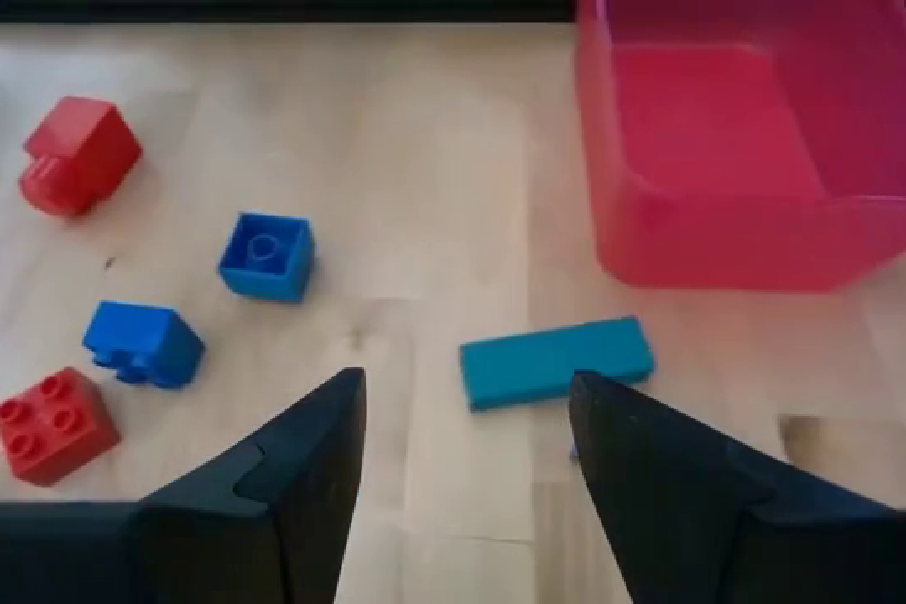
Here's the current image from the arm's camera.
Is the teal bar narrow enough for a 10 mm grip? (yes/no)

No.

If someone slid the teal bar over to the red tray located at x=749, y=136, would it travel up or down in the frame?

up

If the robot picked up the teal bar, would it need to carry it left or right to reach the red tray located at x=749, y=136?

right

